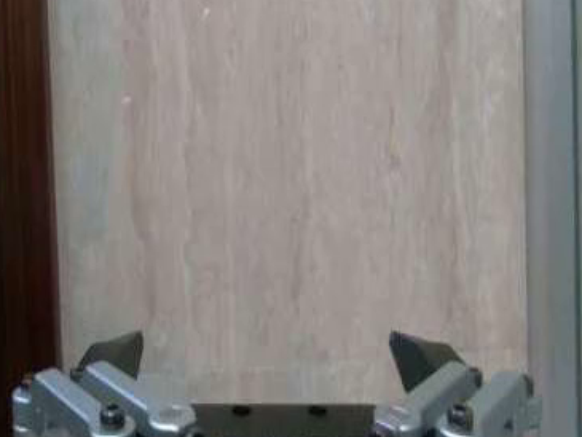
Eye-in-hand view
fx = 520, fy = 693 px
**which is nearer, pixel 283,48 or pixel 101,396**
pixel 101,396

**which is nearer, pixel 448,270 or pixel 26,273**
pixel 26,273

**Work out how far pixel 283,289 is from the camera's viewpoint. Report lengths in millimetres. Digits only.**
567

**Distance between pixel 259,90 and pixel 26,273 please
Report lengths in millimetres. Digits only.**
282

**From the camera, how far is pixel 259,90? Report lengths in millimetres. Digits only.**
550

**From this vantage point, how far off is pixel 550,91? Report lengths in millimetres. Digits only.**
562

